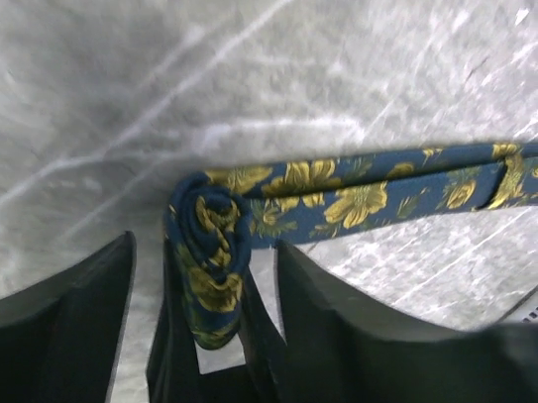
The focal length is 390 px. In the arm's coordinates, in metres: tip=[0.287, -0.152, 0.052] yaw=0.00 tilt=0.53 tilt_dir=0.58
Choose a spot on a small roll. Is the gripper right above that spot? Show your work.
Small roll: at (211, 260)
Spot straight below the gripper: (204, 244)
Gap right in the picture ≈ 0.000 m
Gap up in the picture ≈ -0.003 m
Picture right, in the arm's axes = (cos(yaw), sin(yaw)) = (cos(0.00), sin(0.00)) = (1.000, 0.000)
Picture up, in the arm's axes = (-sin(yaw), cos(yaw)) = (0.000, 1.000)
Move = gap right × picture right + gap up × picture up = 0.000 × (1.000, 0.000) + (-0.003) × (0.000, 1.000) = (0.000, -0.003) m
Goal = tip + move = (0.287, -0.152) + (0.000, -0.003) = (0.287, -0.155) m
Length of the move = √(0.000² + (-0.003)²) = 0.003 m
Lined up (within 0.02 m)? 0.003 < 0.02, so yes
